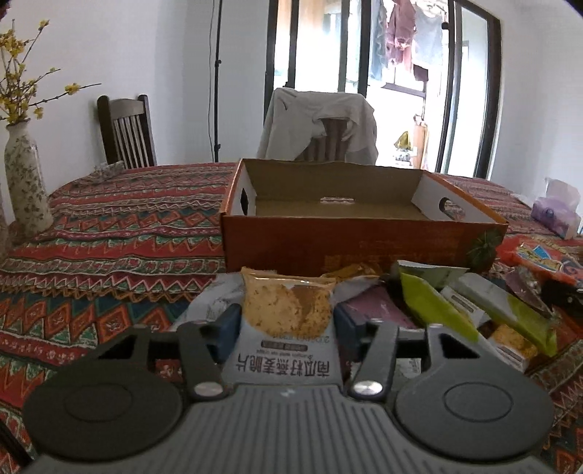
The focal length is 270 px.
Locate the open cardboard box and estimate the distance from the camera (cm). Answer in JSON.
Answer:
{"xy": [361, 233], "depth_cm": 23.1}

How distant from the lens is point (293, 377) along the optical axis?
10.6 centimetres

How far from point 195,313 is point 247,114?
6.128ft

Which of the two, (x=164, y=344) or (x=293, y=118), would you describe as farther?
(x=293, y=118)

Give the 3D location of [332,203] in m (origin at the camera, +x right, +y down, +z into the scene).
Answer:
(0.071, -0.066, 0.447)

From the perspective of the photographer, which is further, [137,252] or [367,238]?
[137,252]

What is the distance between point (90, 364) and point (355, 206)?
0.428m

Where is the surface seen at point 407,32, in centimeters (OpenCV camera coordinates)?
(123.1, -219.6, 200.8)

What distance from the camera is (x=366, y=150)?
118.7 cm

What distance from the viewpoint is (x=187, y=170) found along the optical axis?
1.991ft

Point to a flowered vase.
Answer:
(26, 182)

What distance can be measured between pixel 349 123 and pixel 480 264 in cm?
104.9

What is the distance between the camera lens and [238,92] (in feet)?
5.496

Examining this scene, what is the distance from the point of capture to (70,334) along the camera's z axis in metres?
0.167

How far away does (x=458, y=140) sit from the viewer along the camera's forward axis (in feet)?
7.281

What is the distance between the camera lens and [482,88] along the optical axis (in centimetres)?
197.4

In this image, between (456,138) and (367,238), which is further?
(456,138)

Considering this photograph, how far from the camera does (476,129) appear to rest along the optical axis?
219.6cm

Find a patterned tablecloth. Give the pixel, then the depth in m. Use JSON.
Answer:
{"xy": [109, 233], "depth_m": 0.322}

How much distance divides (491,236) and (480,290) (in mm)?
83

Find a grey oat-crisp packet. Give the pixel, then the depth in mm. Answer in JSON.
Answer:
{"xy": [288, 310], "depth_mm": 130}
